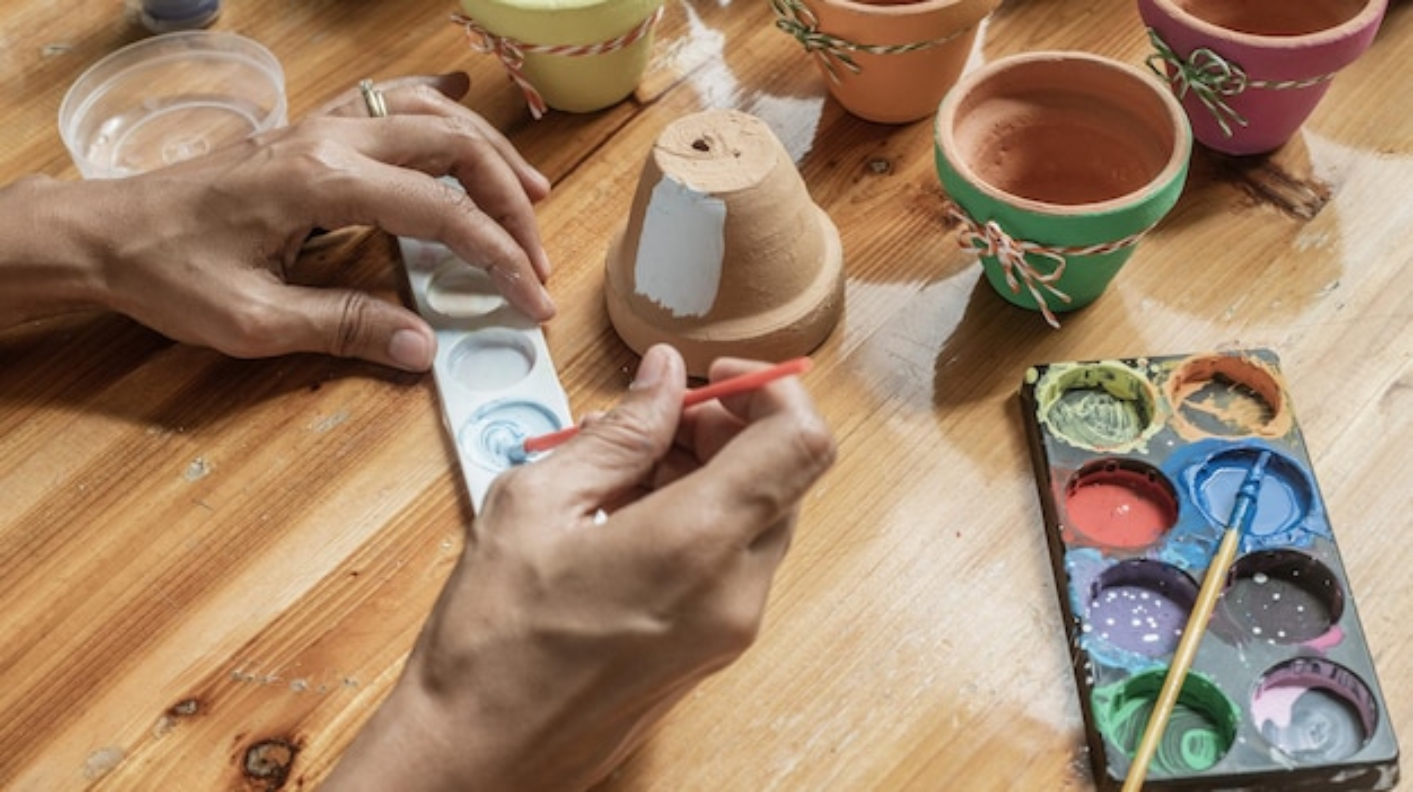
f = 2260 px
How long is the clear plastic cup?
Around 8.6cm, longest side.
I'm wondering how far the striped twine string @ (1021, 251) is from the clear plastic cup @ (170, 102).
Roughly 32.9cm.
Out of the wooden paintbrush @ (687, 402) and the plastic paint palette case @ (484, 364), which is closer in?
The nearer one is the wooden paintbrush.
Which is the more faraway one, the striped twine string @ (1021, 251) or the clear plastic cup?
The clear plastic cup is deeper.
What would you say the width of the terracotta pot @ (1059, 170) is?
Approximately 8.0cm.
